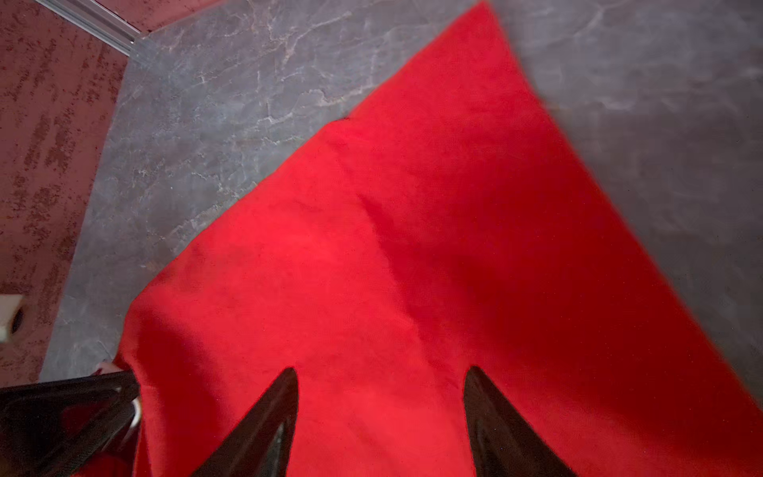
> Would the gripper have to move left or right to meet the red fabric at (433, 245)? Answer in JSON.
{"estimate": "right"}
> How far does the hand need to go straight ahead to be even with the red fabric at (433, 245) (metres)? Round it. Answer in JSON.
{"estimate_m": 0.07}
